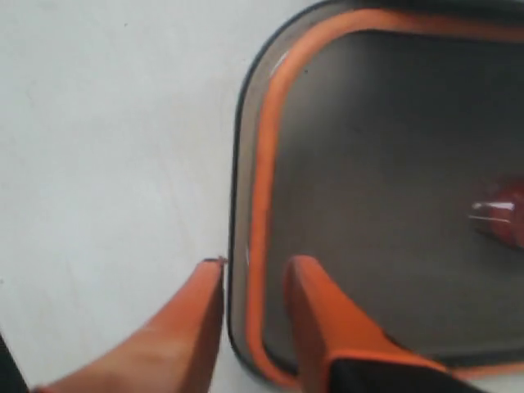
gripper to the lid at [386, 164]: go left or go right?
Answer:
Right.
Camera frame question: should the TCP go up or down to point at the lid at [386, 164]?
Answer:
Up.
